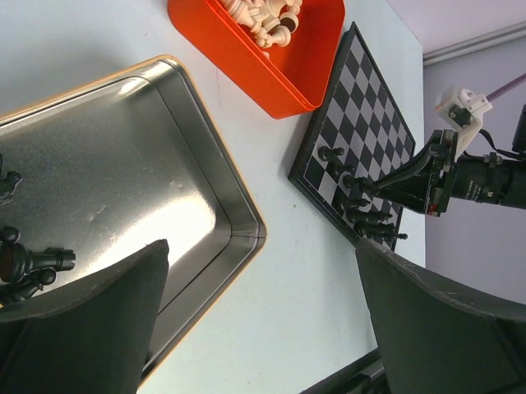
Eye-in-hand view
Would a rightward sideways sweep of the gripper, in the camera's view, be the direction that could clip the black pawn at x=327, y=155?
yes
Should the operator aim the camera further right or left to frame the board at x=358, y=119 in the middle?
right
